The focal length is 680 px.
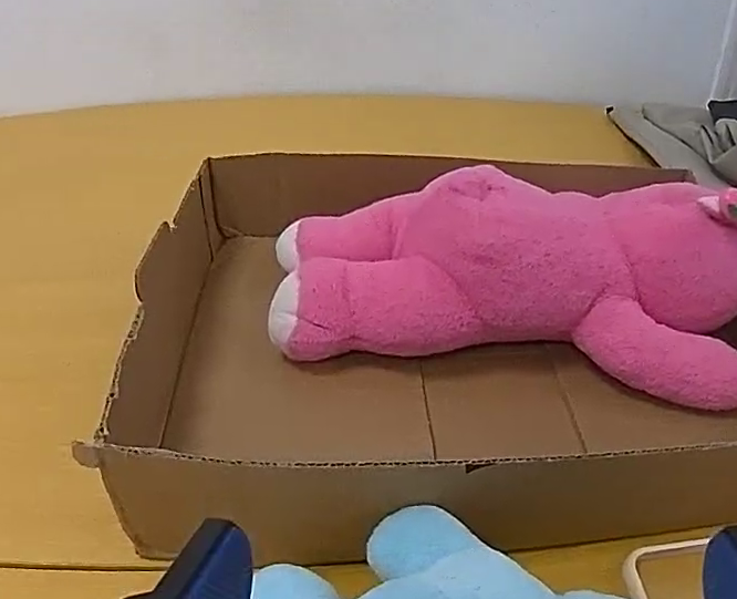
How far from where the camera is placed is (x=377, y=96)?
101.3 centimetres

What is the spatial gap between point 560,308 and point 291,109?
2.064 ft

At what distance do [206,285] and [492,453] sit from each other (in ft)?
0.90

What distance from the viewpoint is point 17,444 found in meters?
0.41

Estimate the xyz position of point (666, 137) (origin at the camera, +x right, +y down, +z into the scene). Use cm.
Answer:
(40.3, -22.9, 85.8)

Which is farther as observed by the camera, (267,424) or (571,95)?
(571,95)

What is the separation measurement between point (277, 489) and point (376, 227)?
0.821ft

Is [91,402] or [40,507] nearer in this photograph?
[40,507]

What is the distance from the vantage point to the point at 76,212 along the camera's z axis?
0.68 metres

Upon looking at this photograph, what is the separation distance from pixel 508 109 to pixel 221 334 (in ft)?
2.20

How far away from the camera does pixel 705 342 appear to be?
17.22 inches

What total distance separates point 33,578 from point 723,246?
0.50m

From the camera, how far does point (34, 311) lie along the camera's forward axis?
53.0 centimetres

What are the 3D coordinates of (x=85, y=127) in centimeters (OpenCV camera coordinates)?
(-41.0, -24.5, 89.8)

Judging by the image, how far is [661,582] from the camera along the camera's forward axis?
0.33 m

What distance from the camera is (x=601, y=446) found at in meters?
0.41

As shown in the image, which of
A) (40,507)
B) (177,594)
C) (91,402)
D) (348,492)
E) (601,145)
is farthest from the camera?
(601,145)

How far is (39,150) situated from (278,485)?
72.8 centimetres

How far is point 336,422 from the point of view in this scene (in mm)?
428

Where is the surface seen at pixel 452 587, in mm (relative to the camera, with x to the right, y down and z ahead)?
(30, 109, 242)

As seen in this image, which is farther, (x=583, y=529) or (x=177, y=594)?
(x=583, y=529)

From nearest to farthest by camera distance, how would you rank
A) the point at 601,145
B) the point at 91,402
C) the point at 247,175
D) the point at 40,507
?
the point at 40,507
the point at 91,402
the point at 247,175
the point at 601,145

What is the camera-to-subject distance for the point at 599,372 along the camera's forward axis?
0.47 metres
